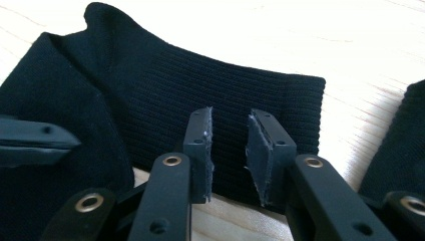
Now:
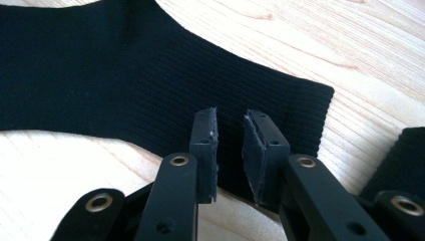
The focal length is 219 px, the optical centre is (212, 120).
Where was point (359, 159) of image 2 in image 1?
[369, 121]
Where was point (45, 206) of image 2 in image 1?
hidden
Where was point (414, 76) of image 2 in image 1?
[408, 42]
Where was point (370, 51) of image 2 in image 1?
[362, 25]
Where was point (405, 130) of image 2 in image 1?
[410, 86]
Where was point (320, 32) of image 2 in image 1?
[312, 14]
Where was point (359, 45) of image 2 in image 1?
[350, 21]
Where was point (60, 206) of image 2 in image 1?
hidden
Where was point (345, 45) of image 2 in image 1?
[337, 23]
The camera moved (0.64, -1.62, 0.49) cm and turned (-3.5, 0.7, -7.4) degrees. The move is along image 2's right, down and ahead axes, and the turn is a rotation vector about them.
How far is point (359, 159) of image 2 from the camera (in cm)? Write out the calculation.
In image 1: (369, 121)
Lens distortion: small
Corrected for the turn = (369, 121) rotated by (3.5, -0.7, 7.4) degrees = (364, 128)
Parallax in y = 128 - 159 = -31 px
Pixels from centre = 128 - 120 = 8 px
Depth = (focal length * move down - pixels from centre * move ahead) / parallax = (219 * (-1.62) - 8 * 0.49) / (-31) = (-354.78 - 3.92) / (-31) = -358.7 / (-31) = 11.6 cm
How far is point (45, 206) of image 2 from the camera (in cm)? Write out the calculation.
In image 1: hidden, so can't triangulate
Estimated depth: about 9.6 cm
